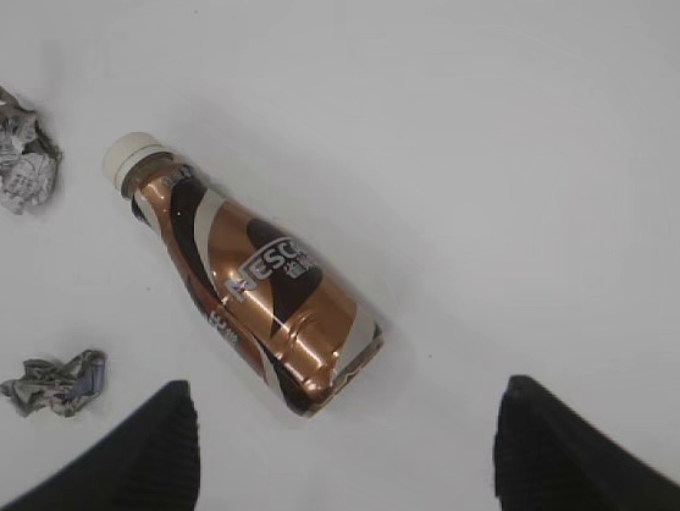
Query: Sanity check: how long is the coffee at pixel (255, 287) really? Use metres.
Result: about 0.164 meters
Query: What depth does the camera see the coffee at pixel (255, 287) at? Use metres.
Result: about 0.267 meters
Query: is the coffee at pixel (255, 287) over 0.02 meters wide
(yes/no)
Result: yes
